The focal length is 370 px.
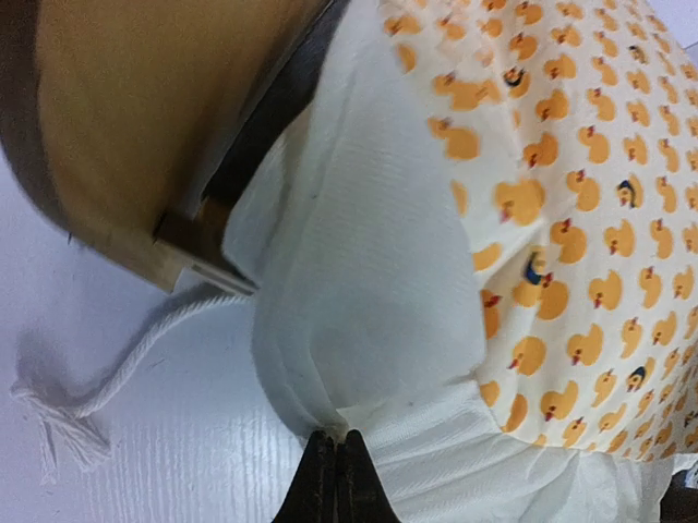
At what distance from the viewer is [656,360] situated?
0.16 metres

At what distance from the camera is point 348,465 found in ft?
0.24

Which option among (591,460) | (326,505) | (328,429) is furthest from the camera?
(591,460)

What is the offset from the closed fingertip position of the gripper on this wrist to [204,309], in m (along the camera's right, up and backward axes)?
(-0.070, 0.024, -0.093)

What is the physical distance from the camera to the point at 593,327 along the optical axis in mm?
155

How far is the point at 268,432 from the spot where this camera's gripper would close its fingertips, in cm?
11.0

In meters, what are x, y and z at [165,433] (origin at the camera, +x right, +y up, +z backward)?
(-0.092, -0.093, -0.166)

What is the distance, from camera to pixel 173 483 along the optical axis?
0.531 ft

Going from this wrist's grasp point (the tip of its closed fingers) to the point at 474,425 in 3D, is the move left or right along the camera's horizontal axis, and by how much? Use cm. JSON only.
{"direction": "right", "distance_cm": 6.4}

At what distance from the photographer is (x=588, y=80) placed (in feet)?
0.55

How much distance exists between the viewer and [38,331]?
15.0cm

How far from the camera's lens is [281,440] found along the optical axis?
0.616 ft

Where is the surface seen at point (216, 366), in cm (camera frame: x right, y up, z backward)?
(-6.5, -5.8, -18.3)

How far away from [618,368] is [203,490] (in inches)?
9.31

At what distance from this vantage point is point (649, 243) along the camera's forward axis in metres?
0.16

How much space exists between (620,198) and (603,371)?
0.303 ft

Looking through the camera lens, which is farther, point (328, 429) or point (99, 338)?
point (99, 338)

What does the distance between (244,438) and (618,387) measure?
8.29 inches

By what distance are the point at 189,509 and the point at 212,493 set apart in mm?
18

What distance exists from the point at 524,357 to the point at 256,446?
5.75 inches

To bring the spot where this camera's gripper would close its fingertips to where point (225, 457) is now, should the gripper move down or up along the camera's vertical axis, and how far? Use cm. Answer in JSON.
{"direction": "down", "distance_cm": 5.6}

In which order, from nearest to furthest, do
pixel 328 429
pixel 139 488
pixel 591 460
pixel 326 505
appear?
1. pixel 326 505
2. pixel 328 429
3. pixel 139 488
4. pixel 591 460

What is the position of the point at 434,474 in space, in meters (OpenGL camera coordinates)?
(0.046, -0.106, -0.155)

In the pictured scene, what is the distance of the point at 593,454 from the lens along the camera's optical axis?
0.584 feet

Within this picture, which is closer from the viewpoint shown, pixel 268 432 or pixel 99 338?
pixel 99 338

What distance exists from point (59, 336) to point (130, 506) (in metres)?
0.10

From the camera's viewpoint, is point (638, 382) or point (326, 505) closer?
point (326, 505)
